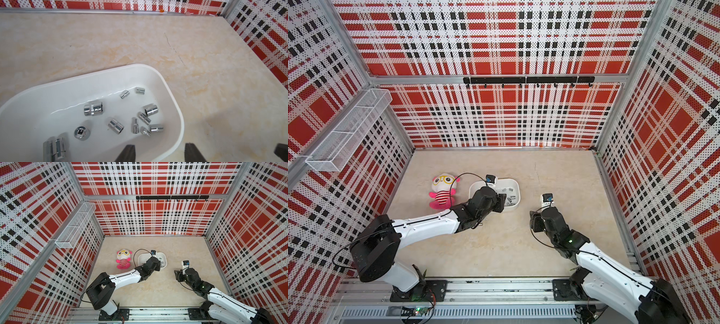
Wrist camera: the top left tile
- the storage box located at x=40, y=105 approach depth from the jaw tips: 99 mm.
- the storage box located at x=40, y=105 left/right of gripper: Left.
